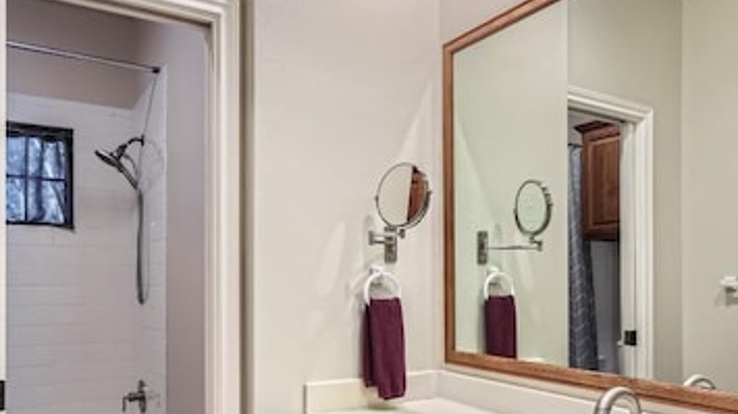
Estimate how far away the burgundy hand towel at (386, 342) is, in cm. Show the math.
Edge pixels: (381, 297), (385, 400)
Physical span ≈ 34.3 cm
Apparent span = √((385 − 381)² + (400 − 297)²) = 103 px
Focal length ≈ 550 px
Distance from the camera = focal length × physical span / apparent span = 550 × 34.3 / 103 = 183.2 cm
